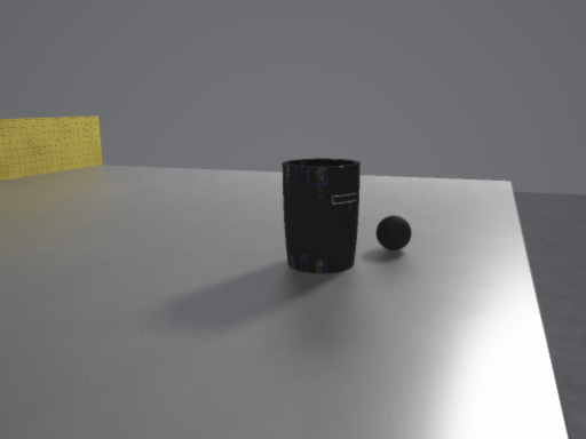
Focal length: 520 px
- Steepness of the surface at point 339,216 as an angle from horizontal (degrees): 88 deg
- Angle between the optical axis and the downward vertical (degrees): 77 deg
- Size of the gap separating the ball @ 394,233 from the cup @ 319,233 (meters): 0.034 metres
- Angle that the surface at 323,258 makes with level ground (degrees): 85 deg
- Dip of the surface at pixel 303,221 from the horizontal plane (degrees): 88 deg
